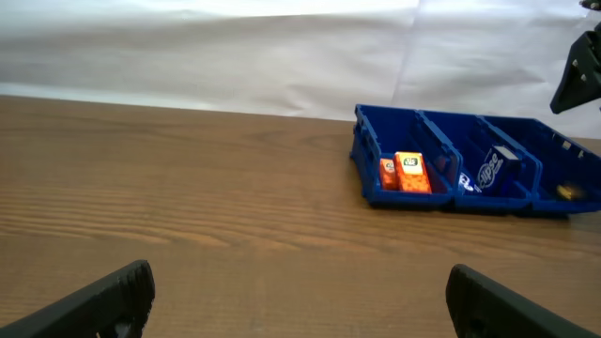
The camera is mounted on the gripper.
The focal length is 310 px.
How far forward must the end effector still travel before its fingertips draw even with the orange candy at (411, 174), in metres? The approach depth from the fingertips to the orange candy at (411, 174) is about 0.281 metres.
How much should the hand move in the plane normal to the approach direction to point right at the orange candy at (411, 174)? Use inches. To line the gripper up with the orange candy at (411, 174) in its own frame, it should move 5.2 inches right and 4.1 inches down.
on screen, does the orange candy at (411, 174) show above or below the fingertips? The orange candy at (411, 174) appears above the fingertips in the picture.
